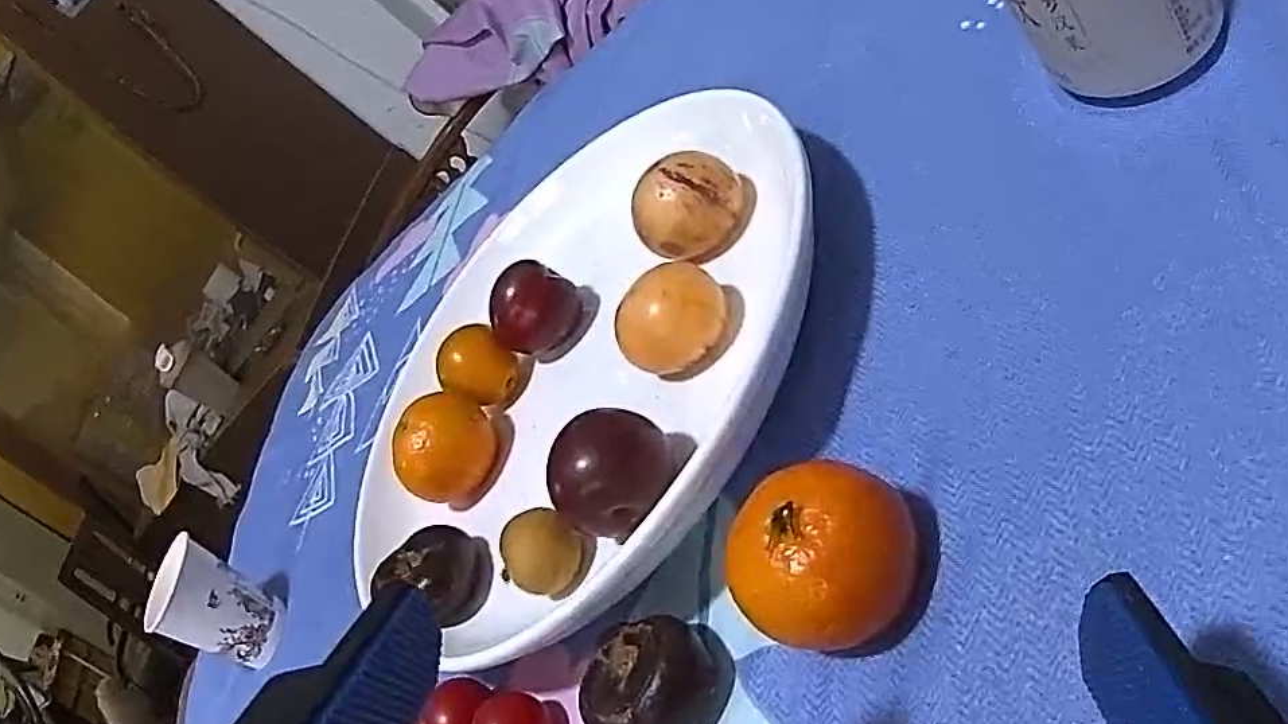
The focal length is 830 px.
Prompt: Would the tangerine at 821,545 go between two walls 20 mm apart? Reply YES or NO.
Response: NO.

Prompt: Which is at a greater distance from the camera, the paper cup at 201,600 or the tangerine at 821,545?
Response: The paper cup.

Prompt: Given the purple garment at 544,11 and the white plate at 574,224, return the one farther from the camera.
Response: The purple garment.

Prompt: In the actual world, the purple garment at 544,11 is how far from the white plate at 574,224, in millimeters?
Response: Around 786 mm.

